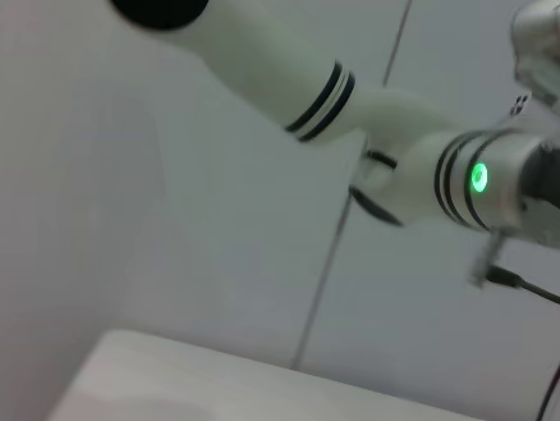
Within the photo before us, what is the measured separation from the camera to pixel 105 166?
75.4cm

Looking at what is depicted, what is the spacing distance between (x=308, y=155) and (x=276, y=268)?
12.1cm

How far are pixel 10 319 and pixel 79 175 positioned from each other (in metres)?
0.16

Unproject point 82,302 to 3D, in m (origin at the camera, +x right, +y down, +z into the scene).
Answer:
(-0.194, 0.090, 0.787)

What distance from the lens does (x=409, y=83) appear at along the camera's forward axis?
0.76 m

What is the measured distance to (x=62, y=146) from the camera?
74.6cm

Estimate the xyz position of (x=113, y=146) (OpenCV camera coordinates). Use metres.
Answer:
(-0.159, -0.061, 0.750)

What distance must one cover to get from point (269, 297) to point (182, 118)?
203mm

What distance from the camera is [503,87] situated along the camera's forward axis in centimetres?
76.6

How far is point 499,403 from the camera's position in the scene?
0.85 meters

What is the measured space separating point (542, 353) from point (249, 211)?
0.36 metres

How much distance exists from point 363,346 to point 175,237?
8.98 inches

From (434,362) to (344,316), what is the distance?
0.368ft

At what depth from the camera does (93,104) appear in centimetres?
73.8

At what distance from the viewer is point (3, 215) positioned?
75.7 centimetres

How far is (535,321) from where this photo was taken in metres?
0.83

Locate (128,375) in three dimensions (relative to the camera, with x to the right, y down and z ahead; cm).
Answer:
(-13.2, 14.4, 69.8)

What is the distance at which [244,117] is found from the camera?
0.75 meters
